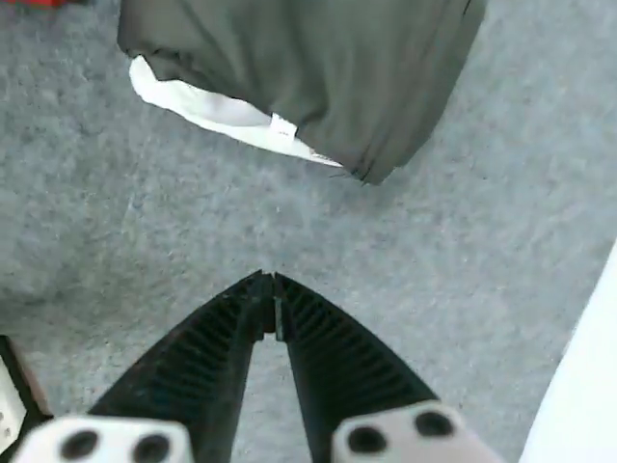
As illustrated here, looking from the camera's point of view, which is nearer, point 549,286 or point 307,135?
point 307,135

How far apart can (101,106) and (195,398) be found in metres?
0.196

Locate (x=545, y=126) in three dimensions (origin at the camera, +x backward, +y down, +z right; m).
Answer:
(-0.334, -0.075, 0.184)

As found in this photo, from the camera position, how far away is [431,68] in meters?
0.227

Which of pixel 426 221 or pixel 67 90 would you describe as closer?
pixel 67 90

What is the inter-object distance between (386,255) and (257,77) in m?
0.165

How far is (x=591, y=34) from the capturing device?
32.7 cm

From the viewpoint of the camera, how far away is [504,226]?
344 mm

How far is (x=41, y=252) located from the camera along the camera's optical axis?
242mm

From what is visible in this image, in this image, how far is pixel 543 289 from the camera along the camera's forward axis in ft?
1.231

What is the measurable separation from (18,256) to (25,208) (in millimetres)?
27

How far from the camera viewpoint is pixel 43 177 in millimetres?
233

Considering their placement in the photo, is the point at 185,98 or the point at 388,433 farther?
the point at 185,98

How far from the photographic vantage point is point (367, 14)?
0.210 m

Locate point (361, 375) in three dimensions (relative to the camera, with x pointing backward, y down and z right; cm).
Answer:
(-9.2, 3.1, 1.2)

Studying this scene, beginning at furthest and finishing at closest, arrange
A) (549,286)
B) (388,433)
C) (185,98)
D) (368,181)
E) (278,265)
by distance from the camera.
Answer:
(549,286) > (278,265) > (368,181) > (185,98) > (388,433)

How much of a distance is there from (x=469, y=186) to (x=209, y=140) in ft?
0.630

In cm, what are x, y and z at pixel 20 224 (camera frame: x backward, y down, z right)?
(-23.5, -0.1, -15.1)

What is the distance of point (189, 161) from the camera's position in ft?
0.833

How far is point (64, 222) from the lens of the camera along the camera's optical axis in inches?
9.50

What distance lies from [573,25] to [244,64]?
0.267 metres

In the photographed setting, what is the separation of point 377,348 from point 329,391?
0.017 m

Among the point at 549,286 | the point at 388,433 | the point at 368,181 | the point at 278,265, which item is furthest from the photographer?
the point at 549,286
